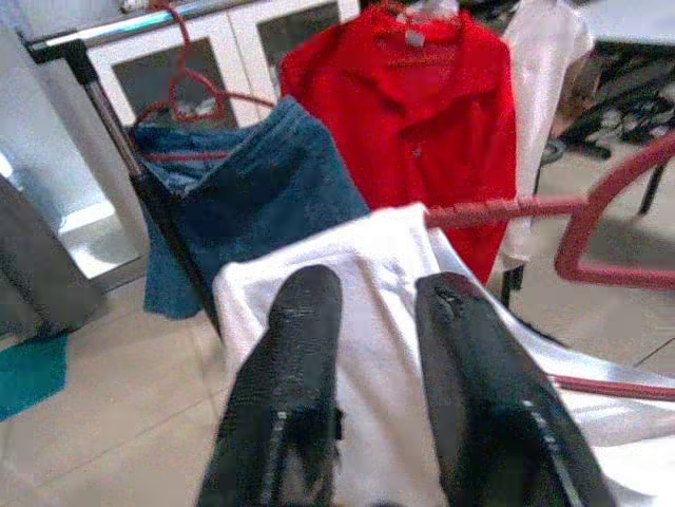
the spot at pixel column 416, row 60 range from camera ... 25 inches
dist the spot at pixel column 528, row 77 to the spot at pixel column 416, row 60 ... 9 inches
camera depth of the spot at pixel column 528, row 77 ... 28 inches
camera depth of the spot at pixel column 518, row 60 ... 27 inches
